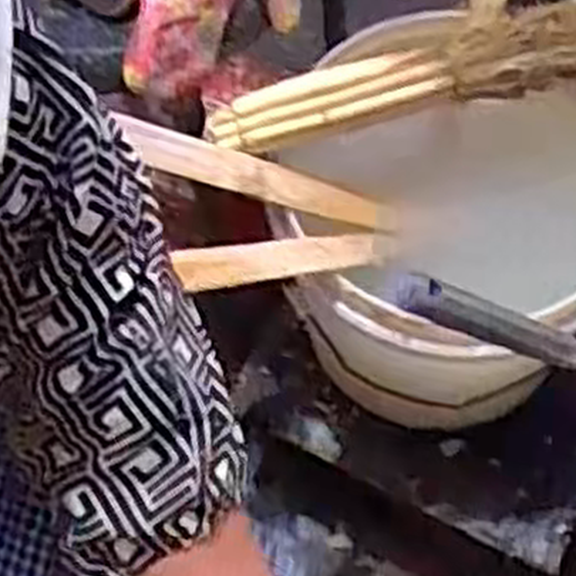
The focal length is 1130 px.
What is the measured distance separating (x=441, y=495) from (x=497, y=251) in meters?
0.215

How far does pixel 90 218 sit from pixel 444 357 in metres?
0.371

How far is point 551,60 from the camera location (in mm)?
772

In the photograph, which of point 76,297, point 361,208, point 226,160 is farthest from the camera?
point 361,208

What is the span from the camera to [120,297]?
42.8 centimetres

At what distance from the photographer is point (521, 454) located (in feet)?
2.996

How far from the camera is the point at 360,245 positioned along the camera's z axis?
0.784 metres

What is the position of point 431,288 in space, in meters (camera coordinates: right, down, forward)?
(0.075, 0.000, 0.590)

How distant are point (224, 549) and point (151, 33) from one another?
14.35 inches

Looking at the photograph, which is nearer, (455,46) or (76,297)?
(76,297)

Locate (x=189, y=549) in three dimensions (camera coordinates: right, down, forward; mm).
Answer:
(-39, 104, 460)

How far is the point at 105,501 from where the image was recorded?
44.7 cm

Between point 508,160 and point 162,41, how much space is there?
0.272 metres

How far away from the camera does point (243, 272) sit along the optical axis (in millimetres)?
642

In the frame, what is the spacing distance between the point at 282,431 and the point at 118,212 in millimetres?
543

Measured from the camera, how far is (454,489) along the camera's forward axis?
917 mm

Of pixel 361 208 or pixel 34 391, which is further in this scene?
pixel 361 208

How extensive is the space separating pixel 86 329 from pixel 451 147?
45.7cm

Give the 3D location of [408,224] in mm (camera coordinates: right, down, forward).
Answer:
(89, -47, 832)

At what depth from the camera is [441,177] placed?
2.702 ft

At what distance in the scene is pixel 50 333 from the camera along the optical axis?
1.391 ft

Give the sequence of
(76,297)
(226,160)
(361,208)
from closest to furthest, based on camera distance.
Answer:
(76,297) < (226,160) < (361,208)

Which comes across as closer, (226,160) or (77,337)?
(77,337)
